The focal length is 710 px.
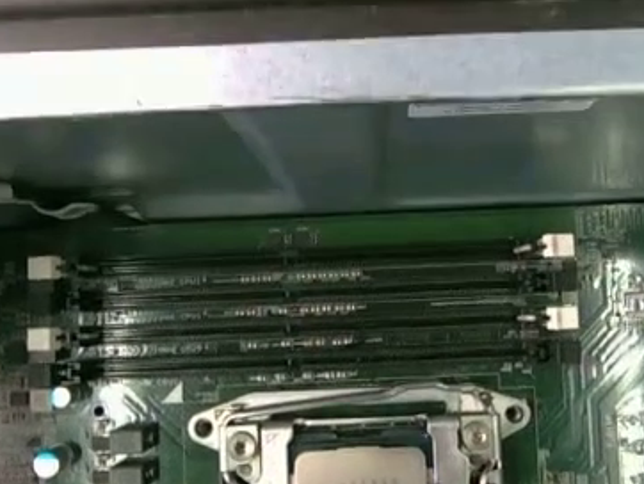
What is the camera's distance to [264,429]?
0.683 feet

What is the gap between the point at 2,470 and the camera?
218 millimetres

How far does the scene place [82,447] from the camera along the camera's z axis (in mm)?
216

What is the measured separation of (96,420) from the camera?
0.712 feet

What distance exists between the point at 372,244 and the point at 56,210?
0.091 metres

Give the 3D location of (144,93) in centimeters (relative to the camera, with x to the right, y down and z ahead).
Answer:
(-1.7, -1.5, 7.1)

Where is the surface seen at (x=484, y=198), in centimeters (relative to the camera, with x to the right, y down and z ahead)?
(4.6, -1.2, 19.8)

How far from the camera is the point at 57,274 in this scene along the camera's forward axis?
20.6 centimetres

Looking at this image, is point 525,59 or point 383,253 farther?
point 383,253

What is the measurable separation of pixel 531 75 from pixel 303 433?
0.527 feet

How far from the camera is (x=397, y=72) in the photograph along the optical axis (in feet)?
0.226

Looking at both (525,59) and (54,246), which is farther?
(54,246)

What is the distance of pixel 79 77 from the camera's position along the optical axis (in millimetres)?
72

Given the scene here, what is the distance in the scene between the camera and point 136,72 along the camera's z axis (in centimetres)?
7.1

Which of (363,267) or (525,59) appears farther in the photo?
(363,267)

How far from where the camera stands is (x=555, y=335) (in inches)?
7.97

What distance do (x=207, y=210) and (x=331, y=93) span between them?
14.1cm

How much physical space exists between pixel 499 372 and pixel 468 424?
0.018 metres

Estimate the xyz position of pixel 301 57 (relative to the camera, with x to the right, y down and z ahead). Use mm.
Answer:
(-2, -18, 70)

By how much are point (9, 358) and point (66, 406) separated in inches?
0.94
